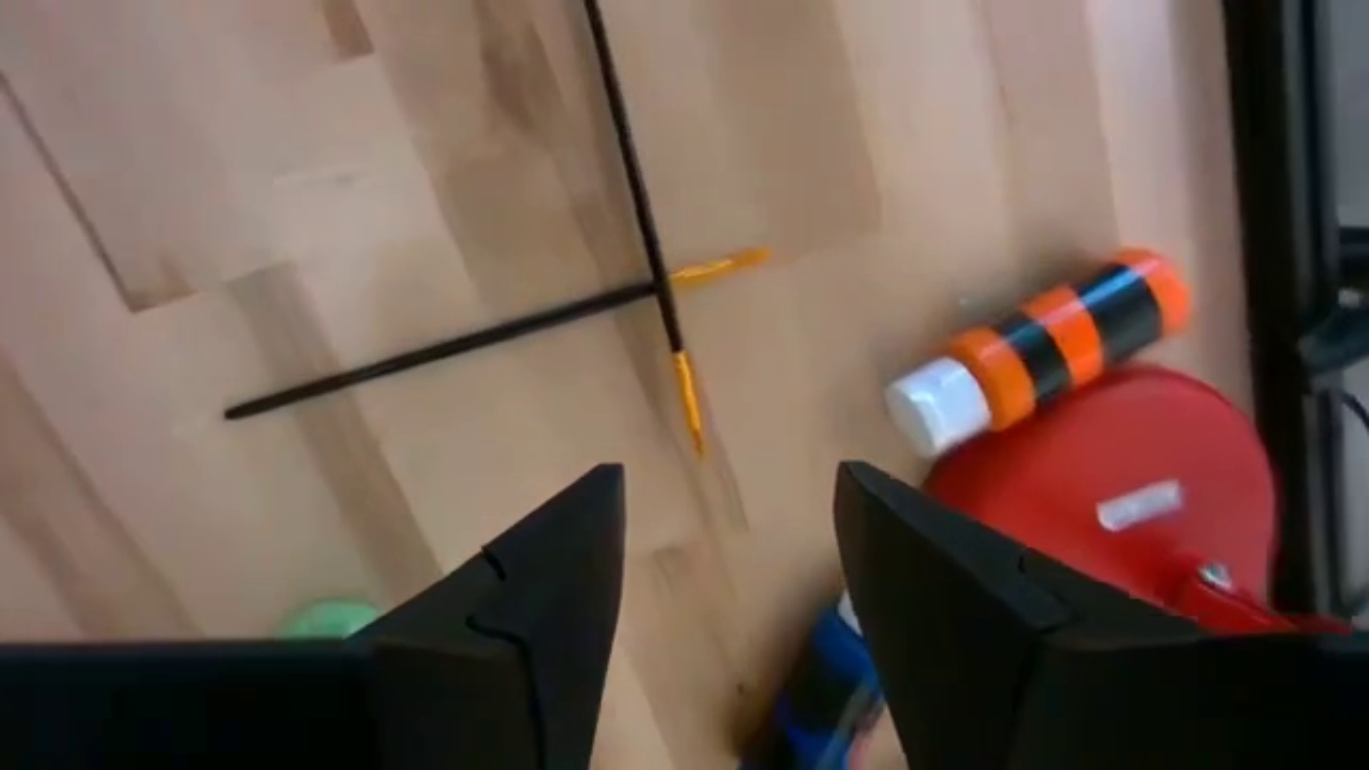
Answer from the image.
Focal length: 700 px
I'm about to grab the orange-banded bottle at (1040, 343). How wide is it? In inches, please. 1.2 in.
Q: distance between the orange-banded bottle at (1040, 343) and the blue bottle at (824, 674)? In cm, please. 13.1 cm.
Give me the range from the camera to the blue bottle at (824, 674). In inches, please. 9.3 in.
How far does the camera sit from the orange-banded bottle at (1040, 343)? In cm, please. 22.0 cm.
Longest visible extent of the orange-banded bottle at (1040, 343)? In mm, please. 103 mm.
